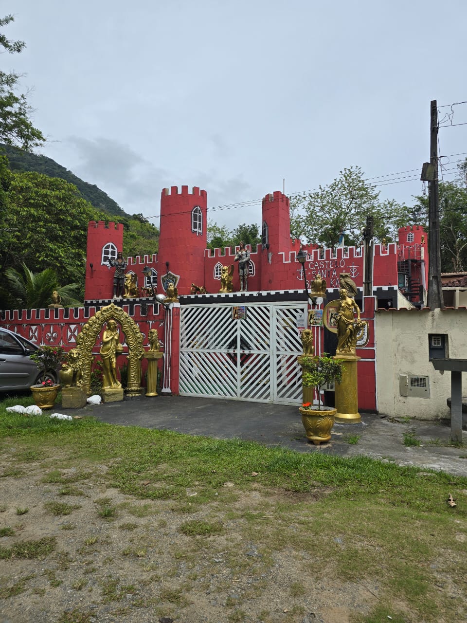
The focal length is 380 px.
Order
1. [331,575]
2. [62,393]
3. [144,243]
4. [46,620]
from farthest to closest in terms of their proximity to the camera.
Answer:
[144,243] → [62,393] → [331,575] → [46,620]

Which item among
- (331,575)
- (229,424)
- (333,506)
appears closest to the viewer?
(331,575)

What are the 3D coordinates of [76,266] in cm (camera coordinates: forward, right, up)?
(2438, -996, 283)

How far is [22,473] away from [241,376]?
6160 millimetres

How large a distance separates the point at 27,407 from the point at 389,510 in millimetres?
7493

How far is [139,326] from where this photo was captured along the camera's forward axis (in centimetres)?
1200

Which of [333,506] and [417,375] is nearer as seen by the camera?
[333,506]

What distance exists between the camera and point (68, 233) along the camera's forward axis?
2495 cm

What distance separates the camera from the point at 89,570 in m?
2.66

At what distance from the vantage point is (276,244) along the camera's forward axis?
18484 mm

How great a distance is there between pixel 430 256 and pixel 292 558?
12.2 metres

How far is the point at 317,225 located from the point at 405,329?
24731mm

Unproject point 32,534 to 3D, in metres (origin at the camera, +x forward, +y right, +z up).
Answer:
(3.20, -1.67, -1.86)

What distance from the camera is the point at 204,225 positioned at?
2005 cm

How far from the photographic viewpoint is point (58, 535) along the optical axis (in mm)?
3174

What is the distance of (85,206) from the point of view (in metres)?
27.1

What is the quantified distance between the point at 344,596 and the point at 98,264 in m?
20.9

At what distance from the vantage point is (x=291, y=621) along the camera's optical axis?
2.17 meters

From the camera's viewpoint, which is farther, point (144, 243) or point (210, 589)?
point (144, 243)

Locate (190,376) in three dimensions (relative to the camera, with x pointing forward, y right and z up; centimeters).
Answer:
(1090, -121, -186)

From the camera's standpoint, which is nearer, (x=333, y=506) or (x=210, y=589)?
(x=210, y=589)

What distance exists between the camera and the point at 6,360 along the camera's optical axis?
9.42 m

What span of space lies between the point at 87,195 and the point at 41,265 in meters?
40.4
